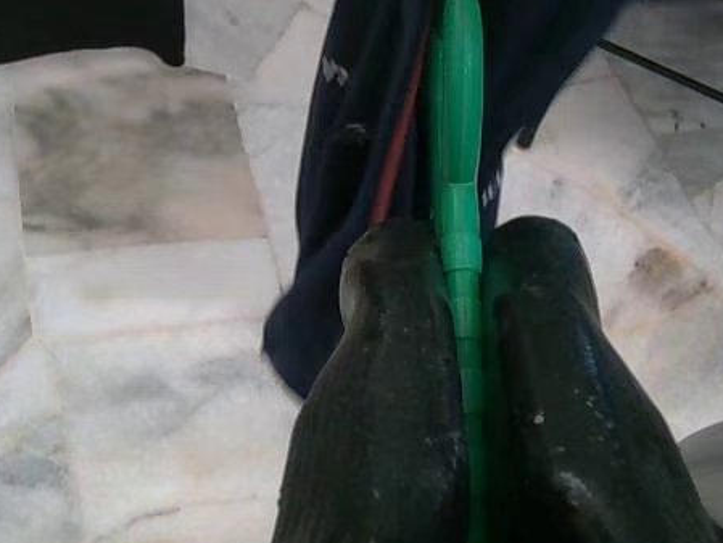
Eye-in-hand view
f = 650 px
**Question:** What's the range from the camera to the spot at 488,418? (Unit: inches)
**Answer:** 2.8 in

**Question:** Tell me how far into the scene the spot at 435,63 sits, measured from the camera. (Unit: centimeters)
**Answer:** 9.8 cm

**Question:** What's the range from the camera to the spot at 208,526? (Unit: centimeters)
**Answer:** 76.8 cm

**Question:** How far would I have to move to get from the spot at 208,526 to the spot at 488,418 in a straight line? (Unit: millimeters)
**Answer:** 774 mm

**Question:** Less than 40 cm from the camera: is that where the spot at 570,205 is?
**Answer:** No

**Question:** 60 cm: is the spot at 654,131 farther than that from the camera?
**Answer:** Yes

